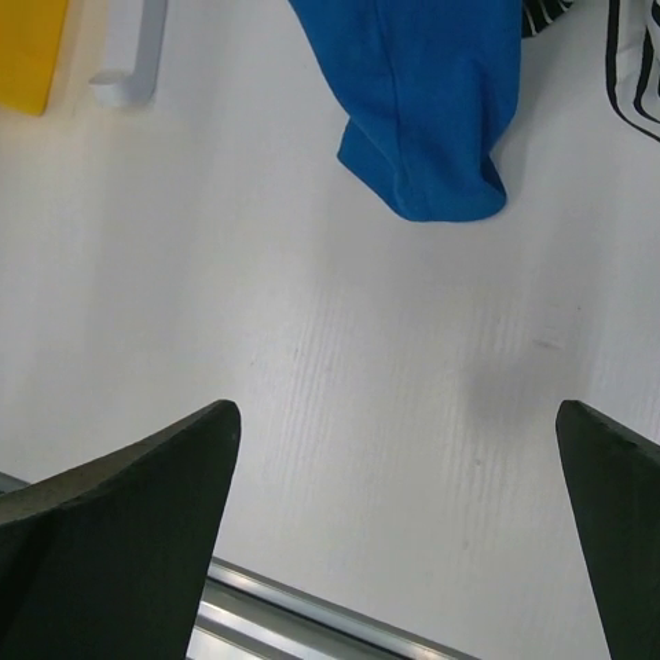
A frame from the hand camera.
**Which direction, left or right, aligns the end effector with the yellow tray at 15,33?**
Left

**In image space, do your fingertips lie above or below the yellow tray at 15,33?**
Below

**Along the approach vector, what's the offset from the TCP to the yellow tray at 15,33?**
Around 30.6 cm

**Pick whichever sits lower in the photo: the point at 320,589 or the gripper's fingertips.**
The point at 320,589

